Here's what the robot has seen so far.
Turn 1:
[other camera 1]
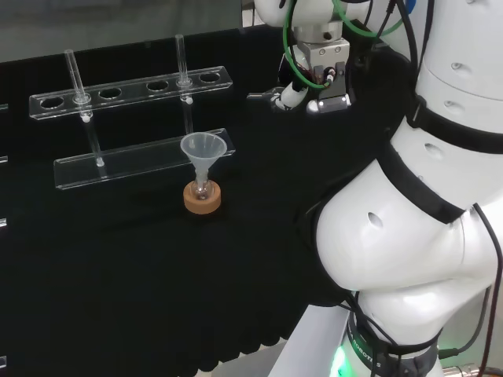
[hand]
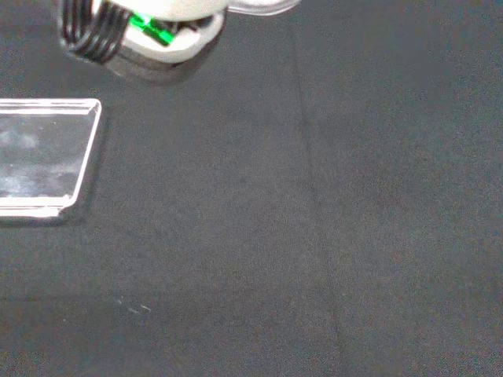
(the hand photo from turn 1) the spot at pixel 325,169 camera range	32.0 centimeters
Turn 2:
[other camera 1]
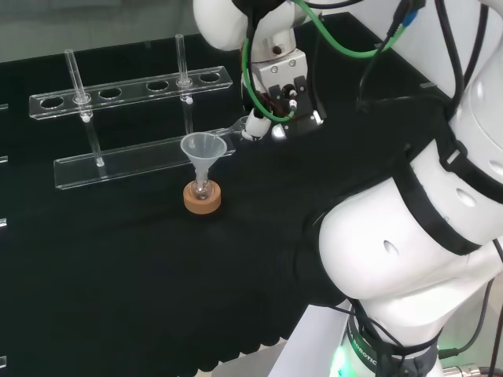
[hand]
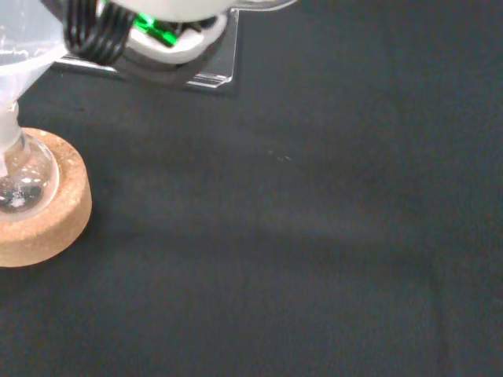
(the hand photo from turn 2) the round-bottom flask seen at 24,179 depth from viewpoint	25.9 centimeters
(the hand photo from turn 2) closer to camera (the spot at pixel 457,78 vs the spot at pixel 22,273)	The spot at pixel 22,273
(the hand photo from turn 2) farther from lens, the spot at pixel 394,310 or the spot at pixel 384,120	The spot at pixel 384,120
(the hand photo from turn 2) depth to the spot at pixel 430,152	38.5 centimeters
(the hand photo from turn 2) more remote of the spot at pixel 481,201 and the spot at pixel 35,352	The spot at pixel 481,201
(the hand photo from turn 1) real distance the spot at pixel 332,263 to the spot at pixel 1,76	29.2 centimeters
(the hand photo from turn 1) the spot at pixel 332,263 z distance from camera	27.2 centimeters
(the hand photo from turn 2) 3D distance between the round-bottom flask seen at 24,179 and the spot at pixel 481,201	31.4 centimeters
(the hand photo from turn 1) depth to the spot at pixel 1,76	37.6 centimeters
